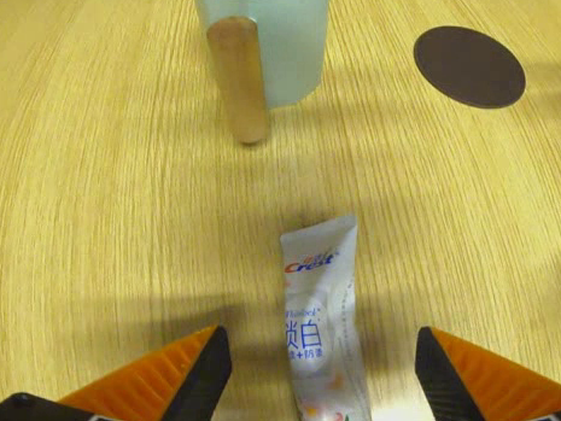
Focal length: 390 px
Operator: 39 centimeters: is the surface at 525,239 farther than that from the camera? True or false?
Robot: false
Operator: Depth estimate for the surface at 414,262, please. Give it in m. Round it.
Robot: Somewhere near 0.20 meters.
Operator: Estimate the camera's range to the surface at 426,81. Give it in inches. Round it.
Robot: I'd say 9 inches.
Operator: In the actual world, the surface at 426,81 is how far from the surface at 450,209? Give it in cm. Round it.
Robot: roughly 11 centimeters
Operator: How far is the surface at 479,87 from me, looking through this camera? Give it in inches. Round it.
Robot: It's about 9 inches away.
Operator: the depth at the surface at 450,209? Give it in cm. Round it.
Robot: 21 centimeters, roughly.
